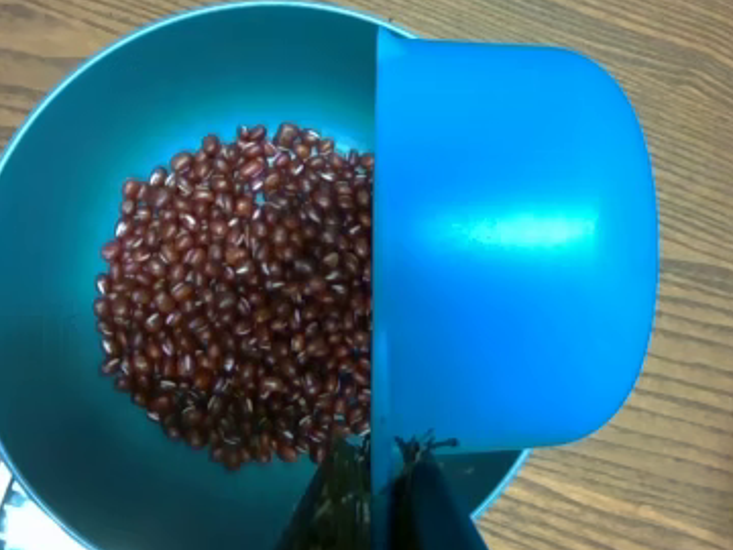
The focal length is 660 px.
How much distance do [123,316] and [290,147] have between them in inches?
3.25

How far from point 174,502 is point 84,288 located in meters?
0.07

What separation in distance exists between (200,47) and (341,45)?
1.68 inches

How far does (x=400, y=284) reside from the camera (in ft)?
0.30

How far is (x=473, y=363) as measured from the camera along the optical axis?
93mm

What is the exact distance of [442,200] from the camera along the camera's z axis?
0.299 ft

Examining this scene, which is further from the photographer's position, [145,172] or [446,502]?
[145,172]

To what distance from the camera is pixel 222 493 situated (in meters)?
0.22

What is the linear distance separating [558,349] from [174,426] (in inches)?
6.75

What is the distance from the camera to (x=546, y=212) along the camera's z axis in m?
0.09

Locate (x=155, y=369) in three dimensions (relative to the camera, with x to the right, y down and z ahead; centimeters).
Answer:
(-7.1, 3.2, 23.1)

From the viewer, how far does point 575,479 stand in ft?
0.97

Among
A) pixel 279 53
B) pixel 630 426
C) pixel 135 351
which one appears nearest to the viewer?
pixel 279 53

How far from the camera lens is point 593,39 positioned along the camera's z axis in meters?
0.31

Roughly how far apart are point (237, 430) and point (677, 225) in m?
0.22

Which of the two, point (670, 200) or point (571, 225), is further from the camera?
point (670, 200)

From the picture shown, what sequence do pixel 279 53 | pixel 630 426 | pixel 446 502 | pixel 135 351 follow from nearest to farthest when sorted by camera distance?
pixel 446 502, pixel 279 53, pixel 135 351, pixel 630 426

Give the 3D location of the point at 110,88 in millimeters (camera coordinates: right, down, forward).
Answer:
(-74, -54, 193)

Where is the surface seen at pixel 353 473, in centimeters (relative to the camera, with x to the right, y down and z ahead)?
(-0.1, 2.4, 8.2)

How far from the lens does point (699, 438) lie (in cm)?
30.5

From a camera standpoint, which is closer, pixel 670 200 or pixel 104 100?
pixel 104 100

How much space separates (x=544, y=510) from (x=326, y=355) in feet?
0.43

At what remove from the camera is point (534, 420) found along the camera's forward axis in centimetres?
9.8
